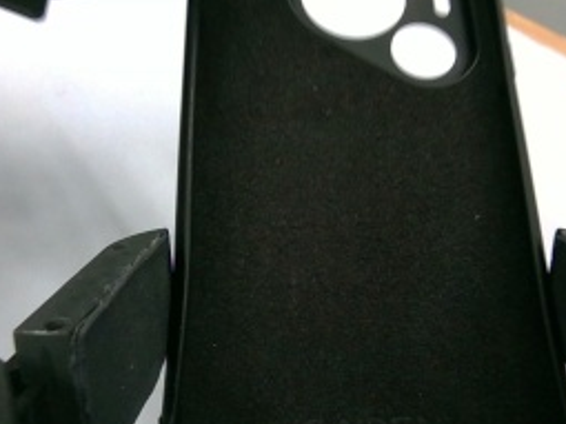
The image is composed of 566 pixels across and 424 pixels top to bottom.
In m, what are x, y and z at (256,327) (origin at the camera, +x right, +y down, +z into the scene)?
(-0.005, 0.023, 0.096)

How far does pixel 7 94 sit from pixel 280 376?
0.269 meters

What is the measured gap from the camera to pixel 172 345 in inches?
3.78

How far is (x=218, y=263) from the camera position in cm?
10.3

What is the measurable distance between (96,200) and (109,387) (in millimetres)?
175

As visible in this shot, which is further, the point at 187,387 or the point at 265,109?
the point at 265,109

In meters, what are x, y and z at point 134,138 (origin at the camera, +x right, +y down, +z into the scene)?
(-0.080, -0.040, 0.269)

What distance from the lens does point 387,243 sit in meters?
0.106

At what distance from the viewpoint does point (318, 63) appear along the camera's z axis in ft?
0.447

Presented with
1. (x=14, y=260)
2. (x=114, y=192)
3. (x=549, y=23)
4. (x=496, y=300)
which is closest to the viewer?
(x=496, y=300)

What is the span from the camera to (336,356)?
94 mm

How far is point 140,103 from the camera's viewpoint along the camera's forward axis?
294 mm

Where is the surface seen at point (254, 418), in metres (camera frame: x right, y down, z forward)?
(-0.005, 0.038, 0.089)

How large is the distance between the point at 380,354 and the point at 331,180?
1.65 inches

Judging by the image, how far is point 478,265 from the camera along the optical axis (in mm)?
104

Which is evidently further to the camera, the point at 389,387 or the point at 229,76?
the point at 229,76

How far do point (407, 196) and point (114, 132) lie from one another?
203 millimetres

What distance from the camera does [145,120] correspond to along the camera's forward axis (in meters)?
0.282

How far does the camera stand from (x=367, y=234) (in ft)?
0.351

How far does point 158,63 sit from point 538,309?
29.5 centimetres

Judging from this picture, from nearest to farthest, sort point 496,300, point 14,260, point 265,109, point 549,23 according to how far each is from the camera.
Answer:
point 496,300 < point 265,109 < point 14,260 < point 549,23

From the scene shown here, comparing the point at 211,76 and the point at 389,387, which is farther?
the point at 211,76
